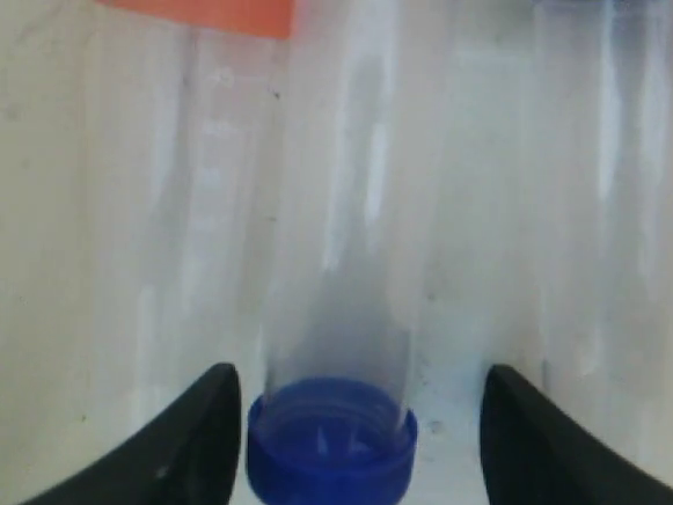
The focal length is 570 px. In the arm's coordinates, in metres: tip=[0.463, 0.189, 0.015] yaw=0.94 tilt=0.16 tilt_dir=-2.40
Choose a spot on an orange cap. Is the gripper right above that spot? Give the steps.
Orange cap: at (261, 17)
Spot straight below the gripper: (366, 406)
Error right in the image ≈ -0.024 m
Error up in the image ≈ 0.075 m
Image right, in the arm's axes = (cos(yaw), sin(yaw)) = (cos(0.94), sin(0.94)) = (0.590, 0.808)
Image up, in the arm's axes = (-sin(yaw), cos(yaw)) = (-0.808, 0.590)
Move = error right * image right + error up * image up = -0.024 * (0.590, 0.808) + 0.075 * (-0.808, 0.590) = (-0.075, 0.025) m
Goal = tip + move = (0.463, 0.189) + (-0.075, 0.025) = (0.388, 0.214) m
Length of the move = sqrt((-0.075)^2 + 0.025^2) = 0.079 m
Lined up (within 0.02 m)? 0.079 >= 0.02, so no
